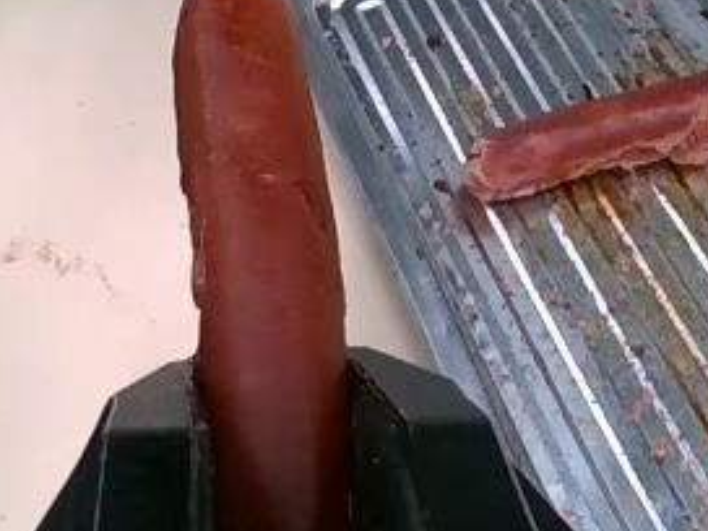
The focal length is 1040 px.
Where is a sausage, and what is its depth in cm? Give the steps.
Location: (688, 118)
Opposite edges: (658, 86), (677, 161)
Apparent size = √((677 - 658)² + (161 - 86)²) = 77 px
Real size ≈ 1.8 cm
Distance from the camera = focal length · real size / apparent size = 1040 · 1.8 / 77 = 24.3 cm
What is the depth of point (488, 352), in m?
0.234
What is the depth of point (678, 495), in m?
0.214
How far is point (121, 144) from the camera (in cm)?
30.5
